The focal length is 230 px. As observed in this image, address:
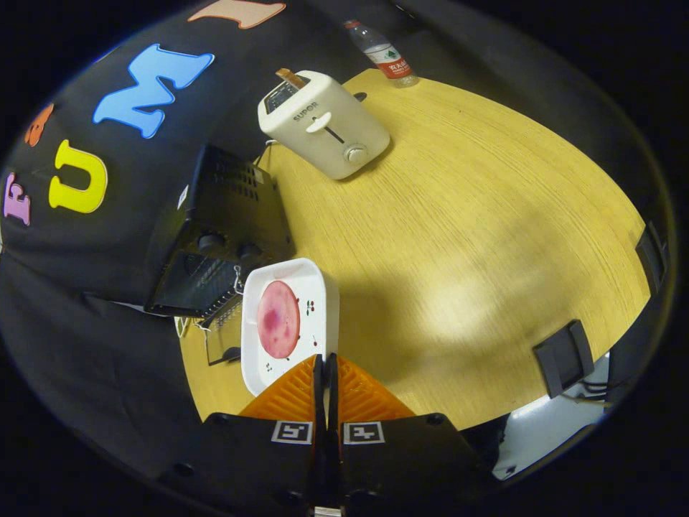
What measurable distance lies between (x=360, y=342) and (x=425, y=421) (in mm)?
202

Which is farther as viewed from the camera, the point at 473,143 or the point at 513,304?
the point at 473,143

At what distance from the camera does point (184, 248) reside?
0.849ft

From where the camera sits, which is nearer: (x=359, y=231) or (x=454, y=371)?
(x=454, y=371)

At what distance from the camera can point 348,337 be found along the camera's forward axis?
10.61 inches

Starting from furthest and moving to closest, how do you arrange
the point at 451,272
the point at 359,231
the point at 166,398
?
the point at 166,398 > the point at 359,231 > the point at 451,272

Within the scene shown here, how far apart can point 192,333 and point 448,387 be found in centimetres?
70.4

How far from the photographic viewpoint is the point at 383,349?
23.7 cm

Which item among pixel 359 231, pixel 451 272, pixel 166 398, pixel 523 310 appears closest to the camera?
pixel 523 310

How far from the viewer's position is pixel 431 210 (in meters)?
0.262

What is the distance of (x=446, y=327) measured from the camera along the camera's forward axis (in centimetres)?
20.5

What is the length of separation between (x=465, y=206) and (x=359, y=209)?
0.152 metres

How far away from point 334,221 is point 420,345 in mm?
237

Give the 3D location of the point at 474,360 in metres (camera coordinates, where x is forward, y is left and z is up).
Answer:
(0.173, -0.125, -0.109)

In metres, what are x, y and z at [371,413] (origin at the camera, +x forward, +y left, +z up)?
(0.078, -0.013, -0.077)

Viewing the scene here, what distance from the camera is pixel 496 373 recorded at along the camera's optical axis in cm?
15.3

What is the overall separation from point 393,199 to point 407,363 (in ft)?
0.769

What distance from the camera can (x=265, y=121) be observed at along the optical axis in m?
0.238

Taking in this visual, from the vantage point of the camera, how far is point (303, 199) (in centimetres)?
41.2

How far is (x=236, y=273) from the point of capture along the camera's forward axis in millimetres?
363

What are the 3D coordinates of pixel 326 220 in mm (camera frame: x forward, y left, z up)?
(362, 27, 69)

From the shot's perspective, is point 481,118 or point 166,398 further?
point 166,398

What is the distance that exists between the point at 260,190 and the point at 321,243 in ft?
0.574
